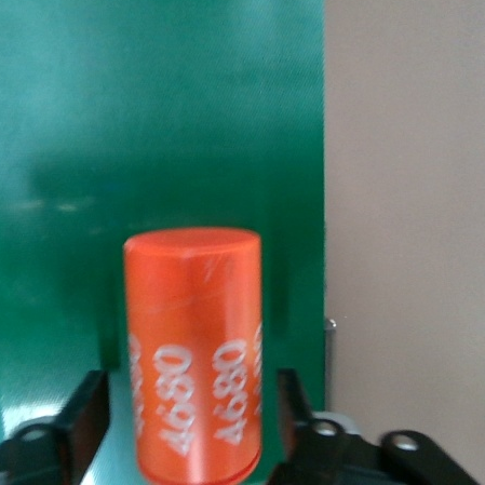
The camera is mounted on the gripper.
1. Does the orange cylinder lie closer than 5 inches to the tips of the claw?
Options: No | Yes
Yes
